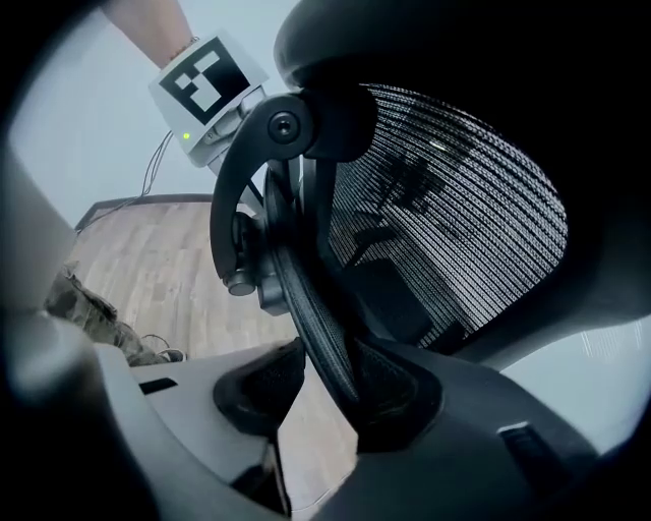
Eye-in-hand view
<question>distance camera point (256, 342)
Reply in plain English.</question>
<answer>Approximately 29.9 inches.</answer>
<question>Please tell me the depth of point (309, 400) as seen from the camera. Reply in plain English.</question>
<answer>Around 24.5 inches.</answer>
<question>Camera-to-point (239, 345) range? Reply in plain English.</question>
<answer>The camera is 28.1 inches from point (239, 345).</answer>
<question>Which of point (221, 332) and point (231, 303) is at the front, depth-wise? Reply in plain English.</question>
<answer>Point (221, 332) is nearer.</answer>
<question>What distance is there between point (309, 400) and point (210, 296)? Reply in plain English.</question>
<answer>It comes to 32.6 inches.</answer>
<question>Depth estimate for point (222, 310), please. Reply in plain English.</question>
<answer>Roughly 31.1 inches from the viewpoint.</answer>
